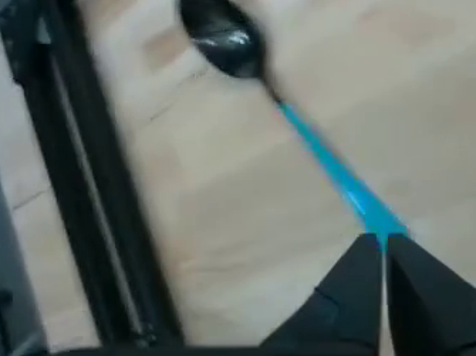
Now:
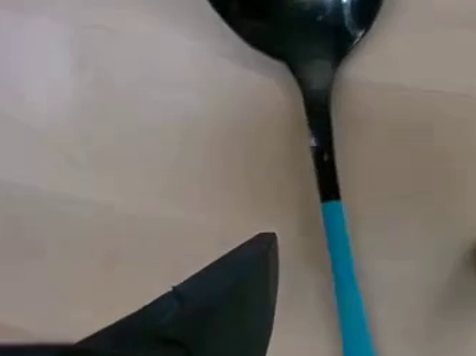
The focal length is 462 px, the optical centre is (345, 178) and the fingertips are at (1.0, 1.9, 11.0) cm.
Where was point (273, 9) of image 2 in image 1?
[233, 64]
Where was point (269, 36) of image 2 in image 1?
[237, 72]
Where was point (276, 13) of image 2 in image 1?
[234, 64]
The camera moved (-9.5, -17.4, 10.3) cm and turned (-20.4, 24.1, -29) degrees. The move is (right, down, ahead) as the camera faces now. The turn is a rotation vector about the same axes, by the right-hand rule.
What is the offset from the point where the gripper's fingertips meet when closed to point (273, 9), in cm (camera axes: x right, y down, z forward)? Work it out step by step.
Same point in image 1: (233, 64)
Lens distortion: small
With the camera's turn undone = (233, 64) rotated by (20.4, -24.1, 29) degrees = (104, -307)
Disparity in y = -307 - 9 = -316 px
Pixels from centre = -307 - 178 = -485 px
Depth = (focal length * move down - pixels from centre * move ahead) / disparity = (462 * (-17.4) - (-485) * 10.3) / (-316) = (-8038.8 - (-4995.5)) / (-316) = -3043.3 / (-316) = 9.6 cm
Right of the camera = (x - centre x) * depth / focal length = (273 - 345) * 9.6 / 462 = -1.5 cm
Down from the camera = (y - centre y) * depth / focal length = (9 - 178) * 9.6 / 462 = -3.5 cm
From the fingertips = (right, down, depth) - fingertips = (-1.5, -3.5, 9.6) - (1.0, 1.9, 11.0) = (-2.5, -5.4, -1.4) cm
Between the fingers? no
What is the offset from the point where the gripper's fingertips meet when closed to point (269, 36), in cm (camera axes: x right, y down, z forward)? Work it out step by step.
Same point in image 1: (237, 72)
Lens distortion: small
With the camera's turn undone = (237, 72) rotated by (20.4, -24.1, 29) degrees = (106, -290)
Disparity in y = -290 - 36 = -326 px
Pixels from centre = -290 - 178 = -468 px
Depth = (focal length * move down - pixels from centre * move ahead) / disparity = (462 * (-17.4) - (-468) * 10.3) / (-326) = (-8038.8 - (-4820.4)) / (-326) = -3218.4 / (-326) = 9.9 cm
Right of the camera = (x - centre x) * depth / focal length = (269 - 345) * 9.9 / 462 = -1.6 cm
Down from the camera = (y - centre y) * depth / focal length = (36 - 178) * 9.9 / 462 = -3.0 cm
From the fingertips = (right, down, depth) - fingertips = (-1.6, -3.0, 9.9) - (1.0, 1.9, 11.0) = (-2.6, -4.9, -1.1) cm
Between the fingers? no
